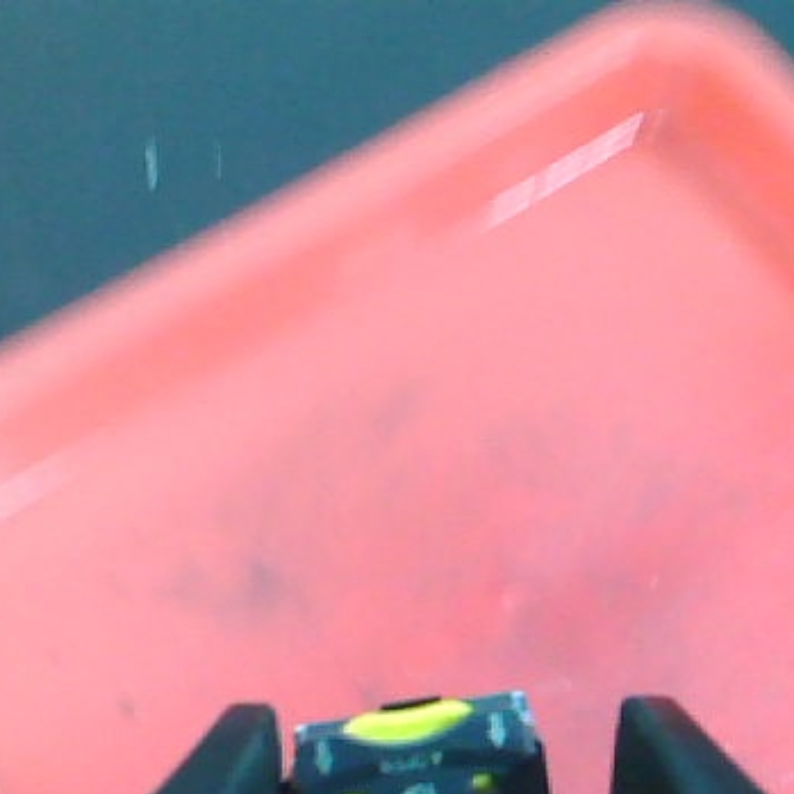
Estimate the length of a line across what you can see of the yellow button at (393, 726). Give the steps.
Actual size ≈ 1.3 cm
Opposite edges: (347, 735), (470, 713)
Size in the image = √((470 − 347)² + (735 − 713)²) = 125 px
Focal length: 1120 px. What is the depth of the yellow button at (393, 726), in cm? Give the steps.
Depth = focal length × actual size ÷ size in the image = 1120 × 1.3 ÷ 125 = 11.6 cm
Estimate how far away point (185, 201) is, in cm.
36.7
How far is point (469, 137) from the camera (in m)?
0.344
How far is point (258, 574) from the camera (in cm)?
32.0
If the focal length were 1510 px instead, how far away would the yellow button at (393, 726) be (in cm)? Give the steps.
Depth = focal length × actual size ÷ size in the image = 1510 × 1.3 ÷ 125 = 15.7 cm
